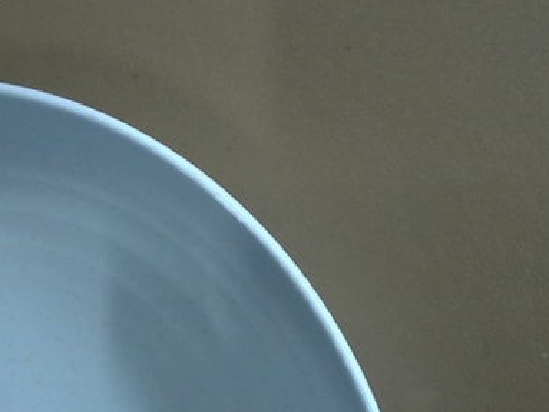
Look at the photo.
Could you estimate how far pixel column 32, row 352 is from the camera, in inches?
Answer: About 7 in
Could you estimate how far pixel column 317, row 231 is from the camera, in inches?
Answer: About 7 in
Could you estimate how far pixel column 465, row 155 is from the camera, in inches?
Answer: About 6 in
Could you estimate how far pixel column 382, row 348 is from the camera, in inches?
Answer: About 6 in
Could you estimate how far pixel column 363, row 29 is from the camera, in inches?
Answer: About 6 in
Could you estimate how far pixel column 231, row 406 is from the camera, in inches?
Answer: About 6 in
